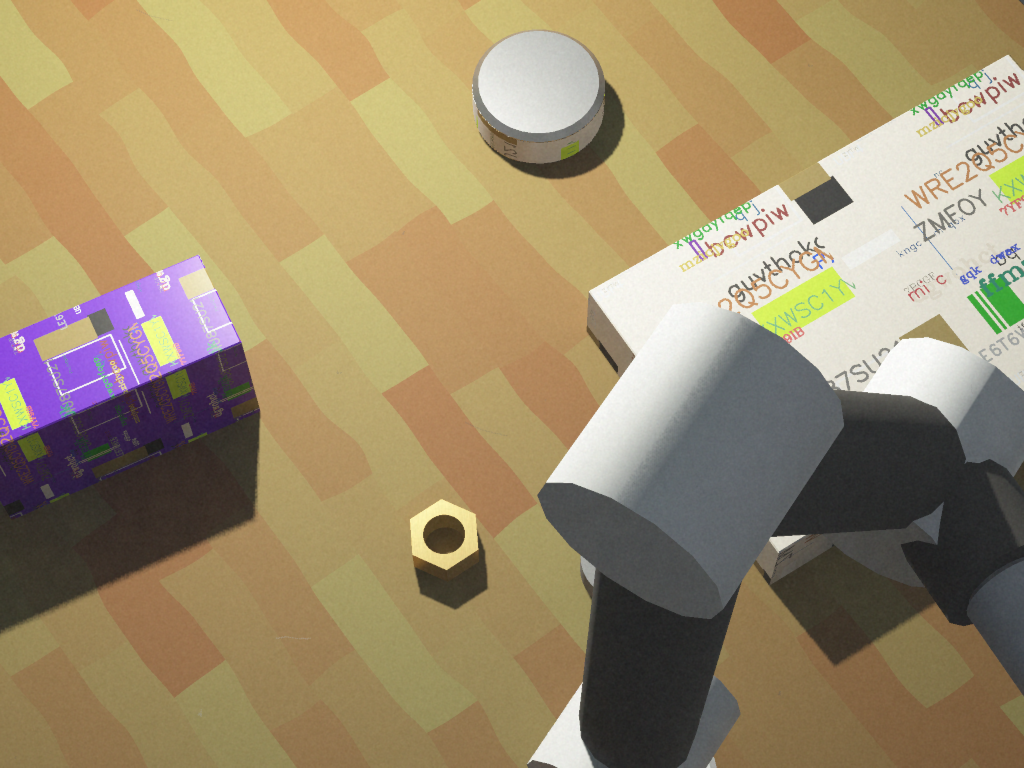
How far from the nut at pixel [438, 520] is the can at pixel [538, 96]? Answer in a sentence.
The distance separating the can at pixel [538, 96] and the nut at pixel [438, 520] is roughly 29 centimeters.

Length of the straight line joining the spot at pixel [766, 443] and the spot at pixel [567, 693]? Answer in a sentence.
Going straight from the spot at pixel [766, 443] to the spot at pixel [567, 693] covers 53 centimeters.

Measure how far the spot at pixel [78, 370] and the spot at pixel [558, 109] are from each other. Answer in a sentence.
The Euclidean distance from the spot at pixel [78, 370] to the spot at pixel [558, 109] measures 35 centimeters.

What depth would a depth sensor at the camera report for the nut at pixel [438, 520]? Answer in a sentence.
The distance from the camera to the nut at pixel [438, 520] comes out to 127 centimeters.

how far is the spot at pixel [62, 426] from the spot at pixel [289, 310] in real life
Answer in a sentence.
The distance separating the spot at pixel [289, 310] and the spot at pixel [62, 426] is roughly 19 centimeters.

